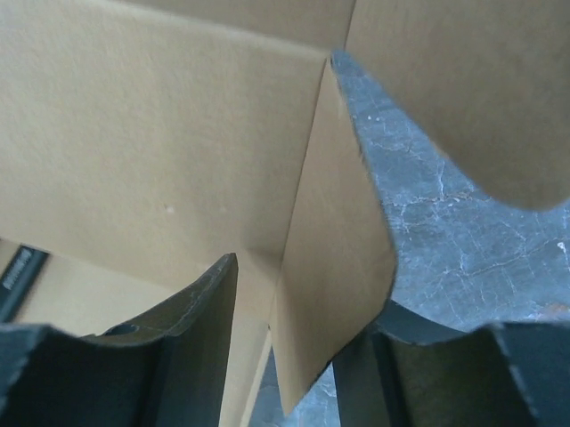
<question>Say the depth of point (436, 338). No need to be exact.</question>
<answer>65 millimetres</answer>
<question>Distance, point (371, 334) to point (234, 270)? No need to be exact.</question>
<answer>81 millimetres</answer>
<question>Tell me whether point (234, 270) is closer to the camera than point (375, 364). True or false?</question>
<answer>false</answer>
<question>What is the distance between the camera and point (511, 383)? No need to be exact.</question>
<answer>33 millimetres</answer>
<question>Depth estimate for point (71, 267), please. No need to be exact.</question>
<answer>302 millimetres</answer>
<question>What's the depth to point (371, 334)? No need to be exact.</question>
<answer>73 millimetres</answer>
